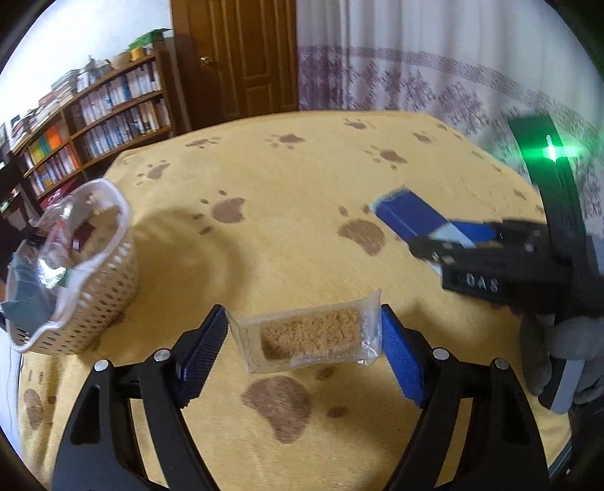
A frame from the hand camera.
> camera to the spot at [209, 77] distance pls
(A) 91.9 in (B) 64.7 in (C) 45.5 in (D) 130.7 in
C
> What is the true 3D distance from the spot at [386, 264] to the spot at [367, 371]?
(A) 7.0 in (B) 3.5 in (C) 1.8 in
B
> How far does the spot at [367, 371] lie from the point of view of this shot?
(A) 0.8 in (B) 5.1 in (C) 2.7 in (D) 1.5 in
B
> Would you say the spot at [424, 179] sits under 5 in away from the camera?
(A) Yes (B) No
B
> Quick sanity check: the spot at [222, 216] more than 16 in out from the camera?
(A) No (B) Yes
A
> How far does the camera sit from the spot at [145, 240]?
(A) 3.5 in (B) 8.2 in (C) 5.4 in
B
